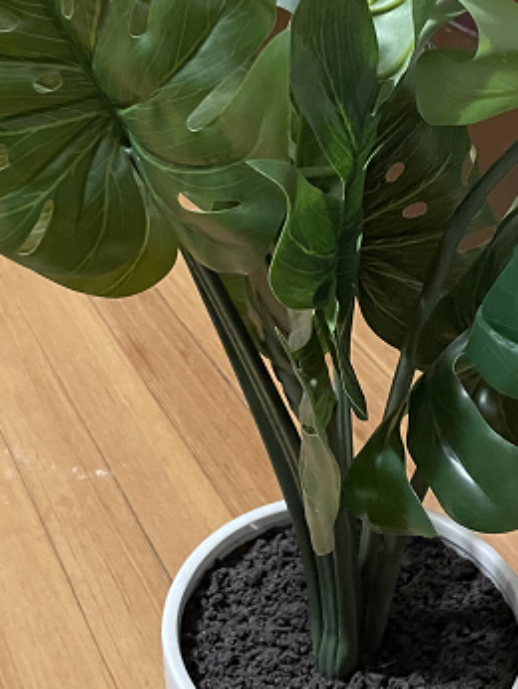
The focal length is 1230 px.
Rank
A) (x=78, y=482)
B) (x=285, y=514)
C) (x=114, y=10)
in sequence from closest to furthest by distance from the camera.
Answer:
(x=114, y=10) < (x=285, y=514) < (x=78, y=482)

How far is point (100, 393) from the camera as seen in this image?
138 centimetres

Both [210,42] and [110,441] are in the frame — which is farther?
[110,441]

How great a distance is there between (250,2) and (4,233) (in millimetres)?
155

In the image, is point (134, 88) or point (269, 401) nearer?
point (134, 88)

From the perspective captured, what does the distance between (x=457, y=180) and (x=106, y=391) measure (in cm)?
79

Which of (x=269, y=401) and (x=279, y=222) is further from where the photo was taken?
(x=269, y=401)

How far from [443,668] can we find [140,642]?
398 mm

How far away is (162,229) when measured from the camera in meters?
0.60

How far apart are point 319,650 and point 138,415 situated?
0.60 meters

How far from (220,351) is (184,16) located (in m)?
0.93

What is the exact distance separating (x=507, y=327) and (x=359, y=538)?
0.27m

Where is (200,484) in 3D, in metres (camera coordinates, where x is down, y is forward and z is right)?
(0.14, 1.25, -0.06)

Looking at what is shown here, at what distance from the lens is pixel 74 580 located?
116cm

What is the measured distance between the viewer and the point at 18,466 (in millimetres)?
1285

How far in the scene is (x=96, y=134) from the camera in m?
0.57

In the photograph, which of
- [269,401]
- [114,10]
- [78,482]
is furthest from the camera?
[78,482]

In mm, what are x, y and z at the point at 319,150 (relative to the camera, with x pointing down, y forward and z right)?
(-90, 563, 28)

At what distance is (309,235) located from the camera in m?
0.53

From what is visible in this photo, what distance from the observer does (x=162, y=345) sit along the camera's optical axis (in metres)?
1.46

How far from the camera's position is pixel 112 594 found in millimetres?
1145

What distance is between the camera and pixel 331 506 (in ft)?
2.10

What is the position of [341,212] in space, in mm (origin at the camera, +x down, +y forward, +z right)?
(-60, 555, 38)
